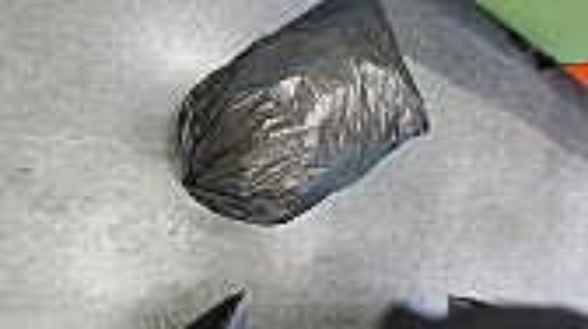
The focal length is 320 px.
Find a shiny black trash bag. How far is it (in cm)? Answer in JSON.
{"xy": [302, 117], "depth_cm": 36.8}
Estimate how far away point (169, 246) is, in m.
0.535
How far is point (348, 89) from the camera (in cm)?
38.9
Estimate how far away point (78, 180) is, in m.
0.481
